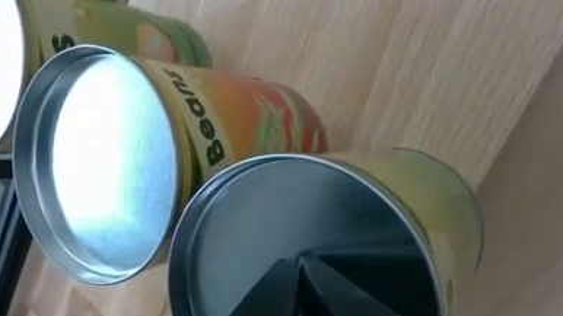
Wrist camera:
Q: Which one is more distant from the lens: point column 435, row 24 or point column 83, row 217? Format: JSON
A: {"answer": "point column 435, row 24"}
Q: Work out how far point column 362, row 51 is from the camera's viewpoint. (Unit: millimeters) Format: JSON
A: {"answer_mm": 196}
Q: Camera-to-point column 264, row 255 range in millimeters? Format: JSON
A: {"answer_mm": 116}
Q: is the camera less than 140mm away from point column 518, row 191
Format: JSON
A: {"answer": false}
